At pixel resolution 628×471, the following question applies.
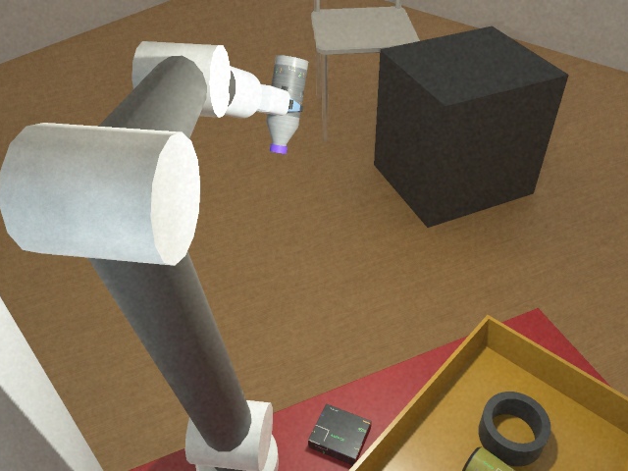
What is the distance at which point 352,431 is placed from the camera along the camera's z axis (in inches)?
36.04

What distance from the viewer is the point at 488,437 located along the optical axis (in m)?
0.886

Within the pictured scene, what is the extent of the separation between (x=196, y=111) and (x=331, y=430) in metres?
0.548

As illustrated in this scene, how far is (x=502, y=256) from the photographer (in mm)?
2129

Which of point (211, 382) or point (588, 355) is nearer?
point (211, 382)

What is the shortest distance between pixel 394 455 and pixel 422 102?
139.5 centimetres

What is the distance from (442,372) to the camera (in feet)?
3.065

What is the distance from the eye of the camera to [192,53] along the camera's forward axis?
0.743 meters

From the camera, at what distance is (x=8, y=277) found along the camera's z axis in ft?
6.956

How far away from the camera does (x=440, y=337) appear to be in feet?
6.132

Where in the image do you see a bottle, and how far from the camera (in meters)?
(293,83), 0.996 meters

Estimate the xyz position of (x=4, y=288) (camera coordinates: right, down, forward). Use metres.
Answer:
(-1.085, 0.188, 2.079)

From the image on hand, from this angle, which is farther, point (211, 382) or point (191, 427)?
point (191, 427)

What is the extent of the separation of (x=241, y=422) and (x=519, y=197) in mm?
1910

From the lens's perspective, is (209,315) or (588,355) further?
(588,355)

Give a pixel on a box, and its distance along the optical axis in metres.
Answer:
(340, 434), 0.912 metres

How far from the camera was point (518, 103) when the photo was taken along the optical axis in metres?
2.013

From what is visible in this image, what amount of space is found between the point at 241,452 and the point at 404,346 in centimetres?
112.6

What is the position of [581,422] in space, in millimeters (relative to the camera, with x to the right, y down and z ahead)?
(438, 306, 937)
